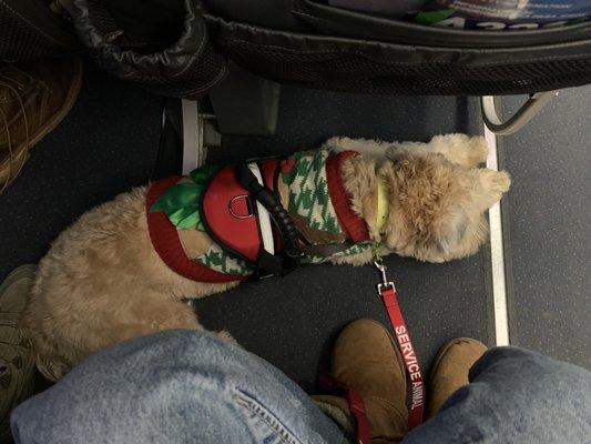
how far between the tan boot located at (372,377) and the brown shoe located at (451,370)
I need it in cm. Round it. Number only. 11
Work out how far point (311,288) is from the red leash located at (403,345). I need it in cm. Round it. Number only. 15
i need the depth for the brown shoe located at (451,370)
I need it in cm. Round it. Number only. 96
From where this photo was taken, how far away is point (397,268) (cm)? Round it. Number only. 100
How far back from the lens is the tan boot located at (372,377) (cm)? Round it. Number only. 96
From where this photo was taken, how far away is the red leash located at (403,345) (cm)? Round it. Number only. 96
how far away is point (272,336) from the camera in this shot
I need it in cm. Round it. Number only. 99
Along the viewing direction, how far away is point (311,288) (cm)? Round it. Number only. 99
